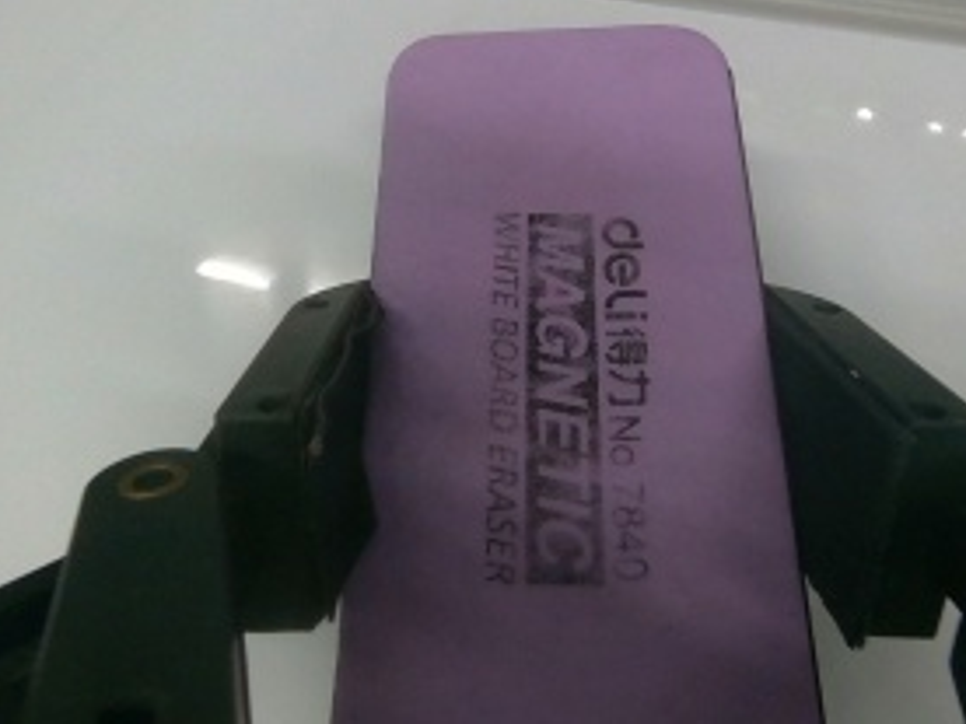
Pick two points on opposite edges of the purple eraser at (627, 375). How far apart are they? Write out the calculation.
True size ~ 4.3 cm
Edge pixels: (376, 375), (768, 375)
Apparent size = 768 - 376 = 392 px
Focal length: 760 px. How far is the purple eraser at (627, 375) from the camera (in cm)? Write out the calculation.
Distance from the camera = focal length * true size / apparent size = 760 * 4.3 / 392 = 8.3 cm
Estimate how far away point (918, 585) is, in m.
0.070
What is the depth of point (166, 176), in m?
0.169
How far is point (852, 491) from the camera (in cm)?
7.2
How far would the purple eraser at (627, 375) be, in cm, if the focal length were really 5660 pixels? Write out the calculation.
Distance from the camera = focal length * true size / apparent size = 5660 * 4.3 / 392 = 62.1 cm
